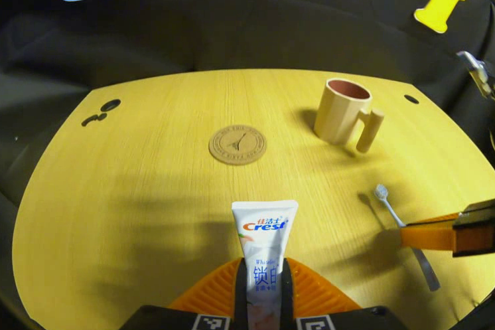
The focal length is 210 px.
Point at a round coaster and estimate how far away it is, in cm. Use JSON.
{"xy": [237, 145], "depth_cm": 31.8}
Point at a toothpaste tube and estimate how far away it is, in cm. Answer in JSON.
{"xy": [263, 257], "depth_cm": 13.0}
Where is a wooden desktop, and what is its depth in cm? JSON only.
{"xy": [141, 204], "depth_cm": 23.7}
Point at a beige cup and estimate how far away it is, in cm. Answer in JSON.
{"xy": [340, 113], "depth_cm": 29.1}
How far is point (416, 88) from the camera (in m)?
0.607
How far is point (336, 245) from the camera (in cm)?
22.7
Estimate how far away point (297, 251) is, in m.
0.220
